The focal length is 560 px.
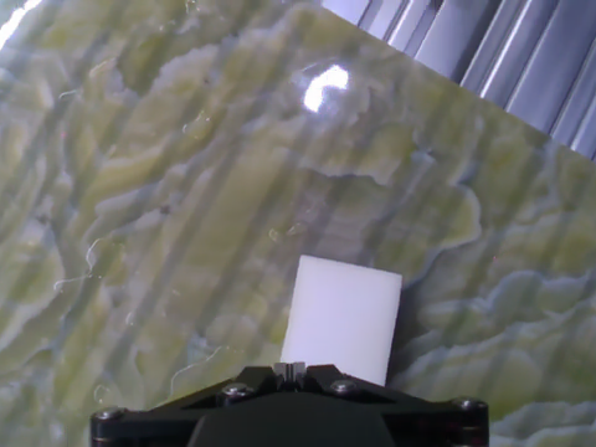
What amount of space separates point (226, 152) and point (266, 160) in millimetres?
29

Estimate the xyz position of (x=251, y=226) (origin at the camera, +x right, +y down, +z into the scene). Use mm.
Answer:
(-33, 2, 401)

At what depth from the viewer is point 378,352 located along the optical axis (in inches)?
14.51

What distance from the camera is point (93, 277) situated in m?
0.389

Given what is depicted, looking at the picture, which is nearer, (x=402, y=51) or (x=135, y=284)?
(x=135, y=284)

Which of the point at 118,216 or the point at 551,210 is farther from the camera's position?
the point at 551,210

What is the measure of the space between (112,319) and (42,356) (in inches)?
2.01

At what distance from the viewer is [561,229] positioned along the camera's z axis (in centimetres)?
41.9

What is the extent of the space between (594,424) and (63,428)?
374 millimetres

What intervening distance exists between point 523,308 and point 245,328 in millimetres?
203

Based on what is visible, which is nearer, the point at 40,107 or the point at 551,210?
the point at 40,107

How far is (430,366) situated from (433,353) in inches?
0.39

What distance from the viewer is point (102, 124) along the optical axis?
0.397 meters

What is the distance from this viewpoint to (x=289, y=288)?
40.0 centimetres

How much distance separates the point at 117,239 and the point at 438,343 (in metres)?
0.240

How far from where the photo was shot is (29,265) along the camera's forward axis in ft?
1.267

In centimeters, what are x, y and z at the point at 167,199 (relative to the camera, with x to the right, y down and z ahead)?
(-9.3, -1.7, 39.7)

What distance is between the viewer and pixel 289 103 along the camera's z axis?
409 millimetres

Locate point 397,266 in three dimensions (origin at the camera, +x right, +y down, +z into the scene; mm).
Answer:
(73, 31, 407)

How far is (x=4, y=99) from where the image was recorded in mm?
392

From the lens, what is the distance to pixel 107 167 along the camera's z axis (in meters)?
0.395
